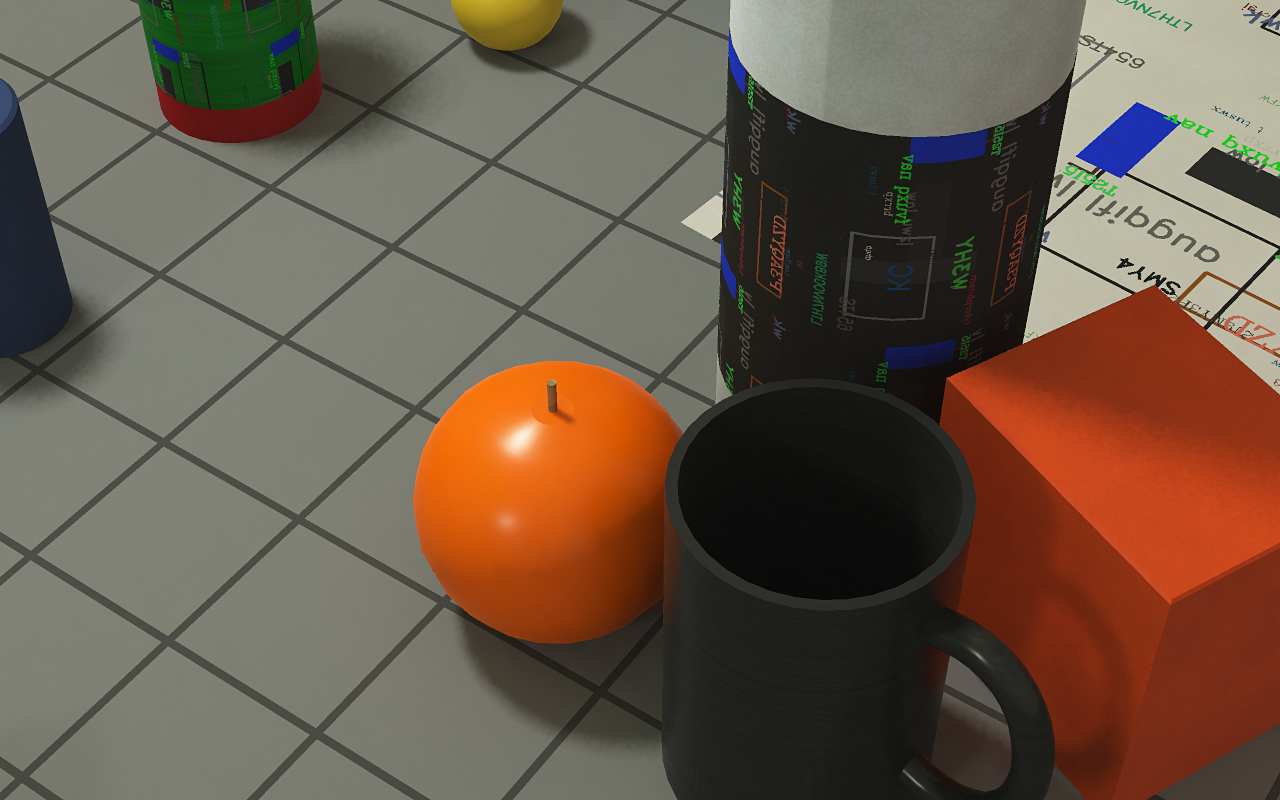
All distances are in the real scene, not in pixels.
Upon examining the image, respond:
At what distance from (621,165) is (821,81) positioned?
24.5 cm

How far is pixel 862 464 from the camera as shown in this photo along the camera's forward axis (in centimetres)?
51.1

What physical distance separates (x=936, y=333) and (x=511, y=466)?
0.384ft

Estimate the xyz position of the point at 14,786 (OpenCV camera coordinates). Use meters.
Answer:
(-0.167, 0.103, 0.539)

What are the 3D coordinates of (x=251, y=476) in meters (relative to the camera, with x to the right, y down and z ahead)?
(-0.118, 0.023, 0.616)

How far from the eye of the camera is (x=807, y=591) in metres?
0.55

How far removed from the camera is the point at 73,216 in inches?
27.61

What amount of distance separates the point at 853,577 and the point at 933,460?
64mm

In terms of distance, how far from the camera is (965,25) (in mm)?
461

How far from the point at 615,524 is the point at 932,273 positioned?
0.10m

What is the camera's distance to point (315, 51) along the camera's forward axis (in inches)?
28.94

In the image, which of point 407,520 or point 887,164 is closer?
point 887,164

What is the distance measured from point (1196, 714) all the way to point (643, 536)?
0.15 metres

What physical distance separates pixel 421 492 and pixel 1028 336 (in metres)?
0.22

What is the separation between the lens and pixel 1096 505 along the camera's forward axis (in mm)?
485

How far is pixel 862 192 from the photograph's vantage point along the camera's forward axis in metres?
0.50

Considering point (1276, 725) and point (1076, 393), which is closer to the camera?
point (1076, 393)

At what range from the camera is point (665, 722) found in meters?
0.53

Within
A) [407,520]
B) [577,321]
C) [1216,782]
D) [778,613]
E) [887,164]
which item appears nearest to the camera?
[778,613]

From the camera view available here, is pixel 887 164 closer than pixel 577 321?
Yes

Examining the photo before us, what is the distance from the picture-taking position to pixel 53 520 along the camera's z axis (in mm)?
604

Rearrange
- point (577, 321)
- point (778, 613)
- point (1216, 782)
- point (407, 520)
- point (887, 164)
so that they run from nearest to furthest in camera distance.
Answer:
point (778, 613)
point (887, 164)
point (1216, 782)
point (407, 520)
point (577, 321)

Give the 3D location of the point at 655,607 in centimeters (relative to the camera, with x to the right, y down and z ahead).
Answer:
(0.4, 6.0, 58.1)
